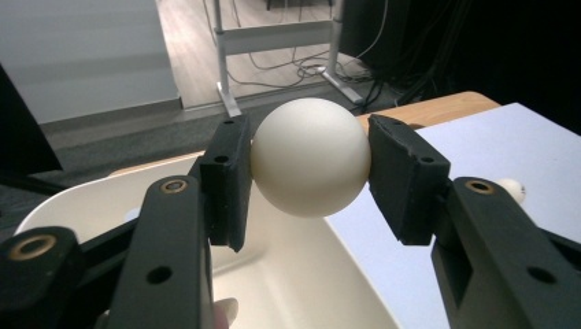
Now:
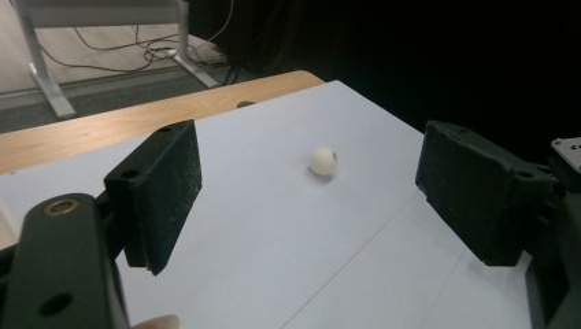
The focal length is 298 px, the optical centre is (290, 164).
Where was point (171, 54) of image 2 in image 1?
[321, 70]
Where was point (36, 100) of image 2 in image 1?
[220, 111]
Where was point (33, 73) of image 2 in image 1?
[219, 89]
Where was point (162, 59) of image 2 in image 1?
[312, 75]
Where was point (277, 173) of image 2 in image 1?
hidden
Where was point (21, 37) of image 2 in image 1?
[212, 62]
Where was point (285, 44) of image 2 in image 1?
[439, 58]
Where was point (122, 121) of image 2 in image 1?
hidden
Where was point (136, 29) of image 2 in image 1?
[293, 50]
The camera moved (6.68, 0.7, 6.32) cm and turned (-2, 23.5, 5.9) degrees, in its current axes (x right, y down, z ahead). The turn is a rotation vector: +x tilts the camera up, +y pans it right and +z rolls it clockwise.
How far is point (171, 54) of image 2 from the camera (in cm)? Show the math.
In image 1: (321, 70)
Lens distortion: small
Without the rotation = (321, 70) rotated by (2, -23.5, -5.9) degrees = (184, 57)
Disparity in x = 184 − 171 = 13 px
Pixels from centre = 184 − 290 = -106 px
Depth = (focal length × move right − pixels from centre × move ahead) / disparity = (298 × 6.68 − (-106) × 6.32) / 13 = (1990.64 − (-669.92)) / 13 = 2660.56 / 13 = 204.7 cm
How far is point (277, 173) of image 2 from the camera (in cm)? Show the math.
In image 1: hidden, so can't triangulate
Estimated depth ≈ 41.0 cm
